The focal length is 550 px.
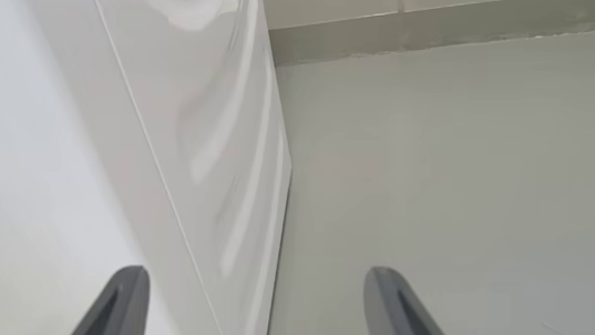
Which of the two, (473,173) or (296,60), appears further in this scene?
(296,60)

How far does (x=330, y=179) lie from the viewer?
708 mm

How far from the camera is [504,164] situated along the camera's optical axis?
2.244 ft

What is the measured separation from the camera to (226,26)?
16.64 inches

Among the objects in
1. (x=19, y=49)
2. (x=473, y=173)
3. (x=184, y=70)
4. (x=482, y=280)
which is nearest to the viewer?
(x=19, y=49)

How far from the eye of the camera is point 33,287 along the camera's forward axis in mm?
287

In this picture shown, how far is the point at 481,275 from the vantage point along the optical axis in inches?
22.10

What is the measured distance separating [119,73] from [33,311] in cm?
15.5

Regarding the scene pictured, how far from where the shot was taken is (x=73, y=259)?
0.880 feet

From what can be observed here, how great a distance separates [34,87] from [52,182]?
0.164 feet

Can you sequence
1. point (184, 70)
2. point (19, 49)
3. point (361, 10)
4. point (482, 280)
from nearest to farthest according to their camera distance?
point (19, 49), point (184, 70), point (482, 280), point (361, 10)

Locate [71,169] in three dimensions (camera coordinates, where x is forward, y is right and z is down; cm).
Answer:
(23.0, -9.9, 0.1)

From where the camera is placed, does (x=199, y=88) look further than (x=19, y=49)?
Yes

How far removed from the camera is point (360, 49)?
914 mm

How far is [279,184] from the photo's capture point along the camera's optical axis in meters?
0.61

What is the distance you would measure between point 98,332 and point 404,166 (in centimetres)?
64.5

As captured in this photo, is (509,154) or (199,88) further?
(509,154)

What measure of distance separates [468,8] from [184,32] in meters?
0.65

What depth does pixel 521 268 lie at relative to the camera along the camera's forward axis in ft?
1.84

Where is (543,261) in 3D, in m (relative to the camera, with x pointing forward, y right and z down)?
(0.564, 0.242, 0.094)

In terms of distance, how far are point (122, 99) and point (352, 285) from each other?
0.38 meters

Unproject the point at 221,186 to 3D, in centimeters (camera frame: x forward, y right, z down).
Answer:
(39.4, -5.7, 1.4)

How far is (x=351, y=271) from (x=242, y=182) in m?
0.20
